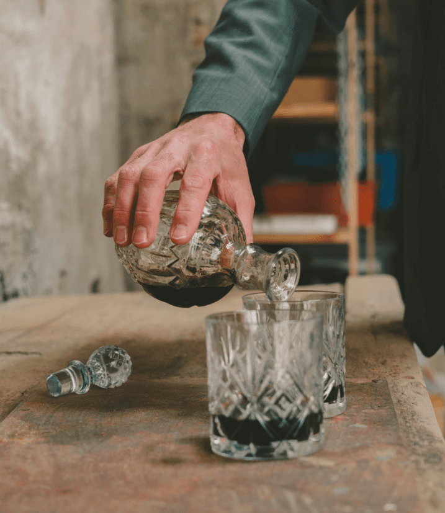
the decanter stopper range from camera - 30.7 inches.
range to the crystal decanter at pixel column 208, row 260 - 31.3 inches.
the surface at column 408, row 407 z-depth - 27.8 inches.
